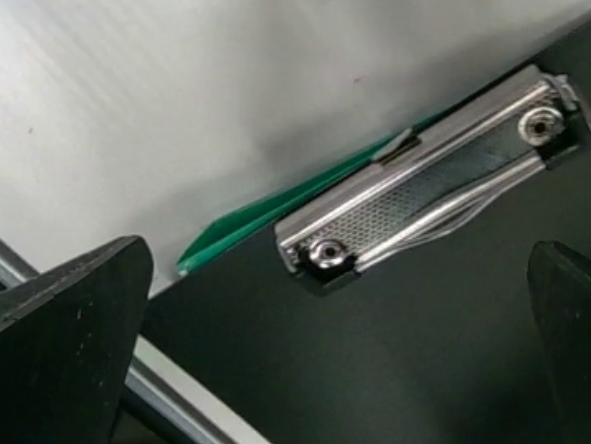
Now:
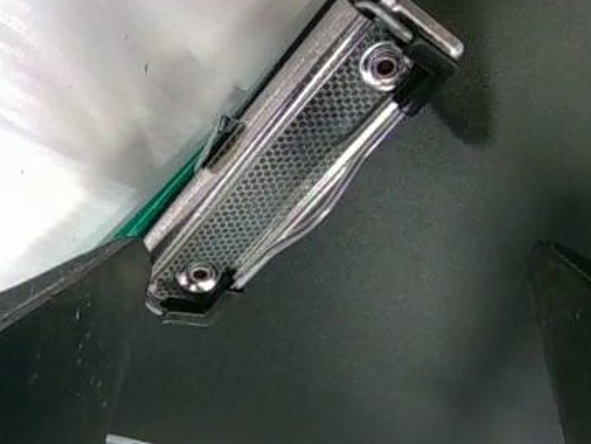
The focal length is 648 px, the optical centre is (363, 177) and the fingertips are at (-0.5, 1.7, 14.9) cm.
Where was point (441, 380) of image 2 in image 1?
[461, 417]
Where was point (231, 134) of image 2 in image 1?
[410, 143]
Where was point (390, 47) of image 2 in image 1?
[550, 113]
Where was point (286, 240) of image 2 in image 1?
[412, 242]
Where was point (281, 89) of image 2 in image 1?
[461, 120]
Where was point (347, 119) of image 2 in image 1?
[497, 159]
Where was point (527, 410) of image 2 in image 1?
out of view
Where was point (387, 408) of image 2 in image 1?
[410, 433]
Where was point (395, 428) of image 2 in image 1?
out of view
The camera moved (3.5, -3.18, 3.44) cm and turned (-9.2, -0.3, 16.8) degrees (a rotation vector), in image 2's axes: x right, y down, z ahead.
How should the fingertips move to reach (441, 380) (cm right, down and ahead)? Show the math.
Same point in image 1: (461, 417)
Lens distortion: small
With the camera's turn undone = (461, 417) rotated by (9.2, 0.3, -16.8) degrees = (508, 269)
Parallax in y = 269 - 380 = -111 px
Pixels from centre = 269 - 177 = 92 px
Depth = (focal length * move down - pixels from centre * move ahead) / parallax = (648 * (-3.18) - 92 * 3.44) / (-111) = (-2060.64 - 316.48) / (-111) = -2377.12 / (-111) = 21.4 cm
Right of the camera = (x - centre x) * depth / focal length = (441 - 363) * 21.4 / 648 = 2.6 cm
Down from the camera = (y - centre y) * depth / focal length = (380 - 177) * 21.4 / 648 = 6.7 cm
From the fingertips = (right, down, depth) - fingertips = (2.6, 6.7, 21.4) - (-0.5, 1.7, 14.9) = (3.1, 5.0, 6.5) cm
Between the fingers? no
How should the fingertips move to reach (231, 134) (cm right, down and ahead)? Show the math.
Same point in image 1: (410, 143)
Lens distortion: small
With the camera's turn undone = (410, 143) rotated by (9.2, 0.3, -16.8) degrees = (387, 25)
Parallax in x = 387 - 231 = 156 px
Pixels from centre = 387 - 363 = 24 px
Depth = (focal length * move right - pixels from centre * move ahead) / parallax = (648 * 3.5 - 24 * 3.44) / 156 = (2268 - 82.56) / 156 = 2185.44 / 156 = 14.0 cm
Right of the camera = (x - centre x) * depth / focal length = (231 - 363) * 14.0 / 648 = -2.9 cm
Down from the camera = (y - centre y) * depth / focal length = (134 - 177) * 14.0 / 648 = -0.9 cm
From the fingertips = (right, down, depth) - fingertips = (-2.9, -0.9, 14.0) - (-0.5, 1.7, 14.9) = (-2.4, -2.6, -0.9) cm
Between the fingers? no
